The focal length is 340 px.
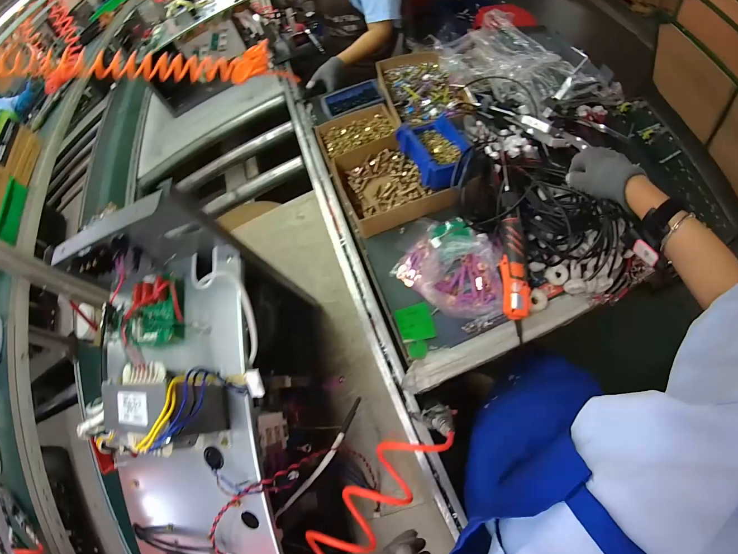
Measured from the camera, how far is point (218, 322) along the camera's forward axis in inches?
15.00

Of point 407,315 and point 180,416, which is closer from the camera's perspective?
point 180,416

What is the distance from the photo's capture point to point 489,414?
1.793 feet

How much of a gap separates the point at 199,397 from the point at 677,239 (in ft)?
1.709

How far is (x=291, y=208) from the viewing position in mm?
794

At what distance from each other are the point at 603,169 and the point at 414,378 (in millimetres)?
448

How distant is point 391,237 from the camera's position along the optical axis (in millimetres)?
679

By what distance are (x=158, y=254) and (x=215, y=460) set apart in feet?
0.926

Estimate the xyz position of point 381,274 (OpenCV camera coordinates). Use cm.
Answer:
(2.4, -0.6, 65.6)

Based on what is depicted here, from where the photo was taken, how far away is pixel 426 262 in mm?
620

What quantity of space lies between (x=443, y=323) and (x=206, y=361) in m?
0.398

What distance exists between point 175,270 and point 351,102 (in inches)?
23.67

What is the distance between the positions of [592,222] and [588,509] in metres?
0.556

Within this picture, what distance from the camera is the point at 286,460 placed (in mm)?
441

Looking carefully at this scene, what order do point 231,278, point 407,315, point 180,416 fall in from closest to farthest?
point 180,416
point 231,278
point 407,315

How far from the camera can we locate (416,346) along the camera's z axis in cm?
58.9

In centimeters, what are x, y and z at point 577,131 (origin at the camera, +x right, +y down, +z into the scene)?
(48.0, -34.9, 64.5)

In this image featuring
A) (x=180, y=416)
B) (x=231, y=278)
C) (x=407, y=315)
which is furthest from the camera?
(x=407, y=315)

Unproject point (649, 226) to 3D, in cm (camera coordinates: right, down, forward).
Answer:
(32.8, -6.3, 30.3)

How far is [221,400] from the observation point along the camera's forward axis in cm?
34.6

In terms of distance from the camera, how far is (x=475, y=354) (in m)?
0.576

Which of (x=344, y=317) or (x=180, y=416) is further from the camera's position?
(x=344, y=317)
